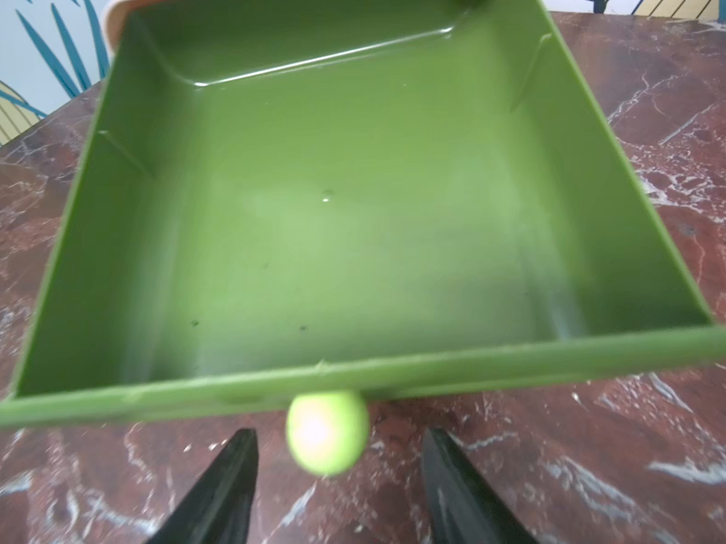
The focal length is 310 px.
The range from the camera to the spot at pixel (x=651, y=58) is 31.6 cm.
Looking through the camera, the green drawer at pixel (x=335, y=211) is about 14.9 cm away.
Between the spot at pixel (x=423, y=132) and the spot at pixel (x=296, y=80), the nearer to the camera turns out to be the spot at pixel (x=423, y=132).
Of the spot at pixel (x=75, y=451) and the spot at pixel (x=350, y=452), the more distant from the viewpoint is the spot at pixel (x=75, y=451).
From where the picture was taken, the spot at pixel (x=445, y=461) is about 8.1 cm away.
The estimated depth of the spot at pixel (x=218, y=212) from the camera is 15.5 cm.
